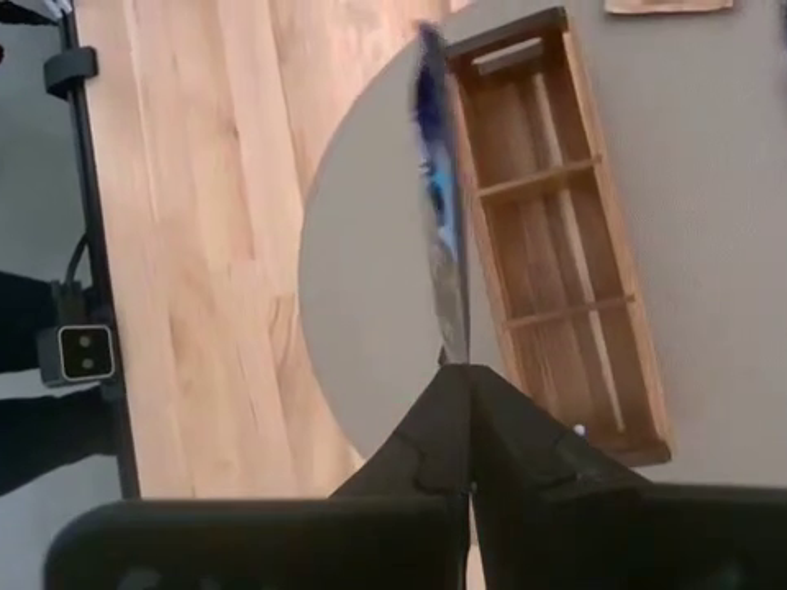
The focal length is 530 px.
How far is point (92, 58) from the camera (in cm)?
46.3
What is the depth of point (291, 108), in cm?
40.2
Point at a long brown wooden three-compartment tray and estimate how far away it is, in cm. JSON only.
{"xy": [546, 112], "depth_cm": 33.2}
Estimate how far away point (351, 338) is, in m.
0.378
